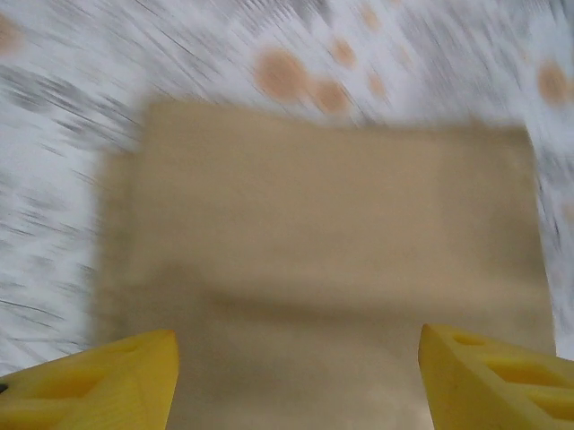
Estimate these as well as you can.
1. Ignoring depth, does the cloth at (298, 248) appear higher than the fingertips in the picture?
yes
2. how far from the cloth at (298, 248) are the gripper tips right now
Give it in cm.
14.0
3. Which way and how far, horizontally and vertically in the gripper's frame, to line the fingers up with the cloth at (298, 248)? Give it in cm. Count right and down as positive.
(0.3, 5.0)
